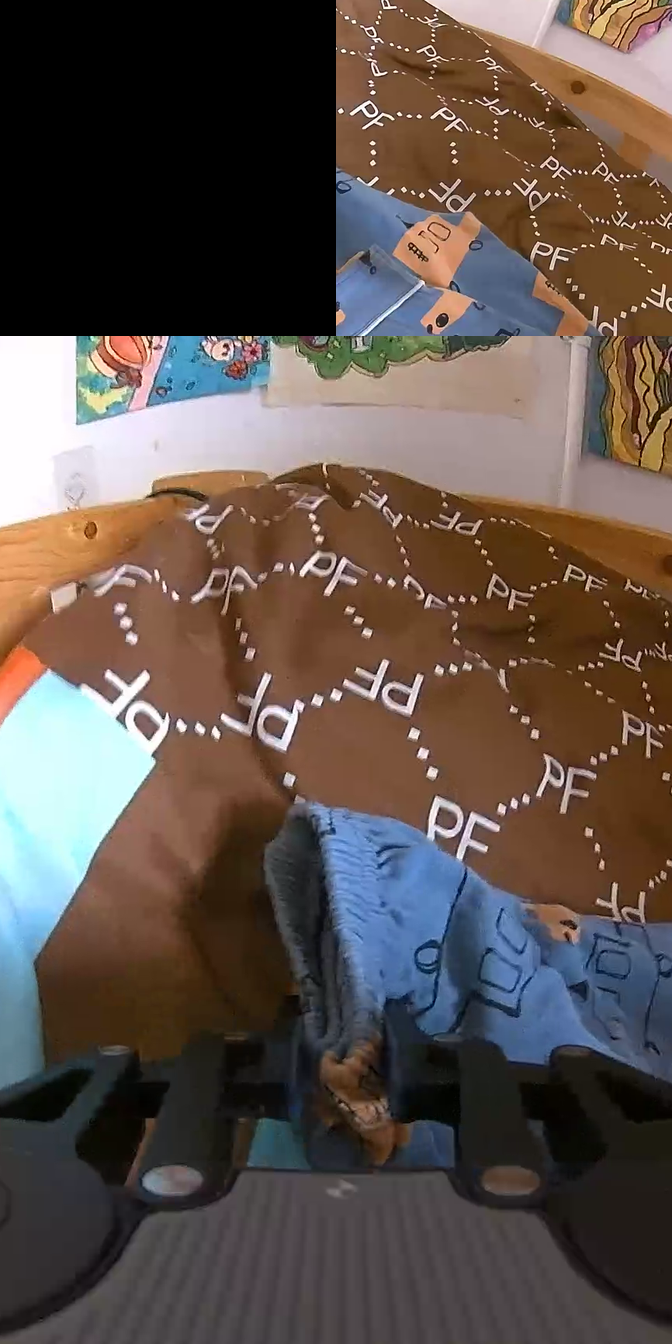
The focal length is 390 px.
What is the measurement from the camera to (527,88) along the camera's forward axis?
49.0 centimetres

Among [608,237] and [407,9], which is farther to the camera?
[407,9]

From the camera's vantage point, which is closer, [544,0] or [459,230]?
[459,230]

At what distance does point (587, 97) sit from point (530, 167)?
0.602 feet

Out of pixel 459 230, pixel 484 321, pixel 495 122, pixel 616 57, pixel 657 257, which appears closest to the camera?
pixel 484 321

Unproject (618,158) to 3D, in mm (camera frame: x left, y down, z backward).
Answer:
(-152, -17, -505)

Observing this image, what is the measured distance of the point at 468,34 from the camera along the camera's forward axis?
506 mm

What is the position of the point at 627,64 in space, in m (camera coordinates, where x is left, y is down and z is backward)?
(-0.198, -0.165, -0.584)

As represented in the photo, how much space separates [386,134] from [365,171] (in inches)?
1.57

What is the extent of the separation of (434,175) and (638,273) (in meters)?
0.186

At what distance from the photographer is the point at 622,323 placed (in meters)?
0.250

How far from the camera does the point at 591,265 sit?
294 millimetres

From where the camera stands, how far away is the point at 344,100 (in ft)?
1.045

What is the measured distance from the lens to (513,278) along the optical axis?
0.785ft

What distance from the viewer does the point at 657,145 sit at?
1.723 feet

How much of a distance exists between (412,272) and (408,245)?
0.021 metres

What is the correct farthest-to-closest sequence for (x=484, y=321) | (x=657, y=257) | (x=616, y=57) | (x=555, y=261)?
(x=616, y=57)
(x=657, y=257)
(x=555, y=261)
(x=484, y=321)

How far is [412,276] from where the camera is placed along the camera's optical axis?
21.0 centimetres

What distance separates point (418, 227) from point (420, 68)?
0.234 metres

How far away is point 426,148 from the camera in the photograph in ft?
1.094

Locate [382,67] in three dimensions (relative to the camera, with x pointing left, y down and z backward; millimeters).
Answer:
(117, -105, -379)

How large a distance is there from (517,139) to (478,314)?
10.01 inches

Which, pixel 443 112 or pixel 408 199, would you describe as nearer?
pixel 408 199
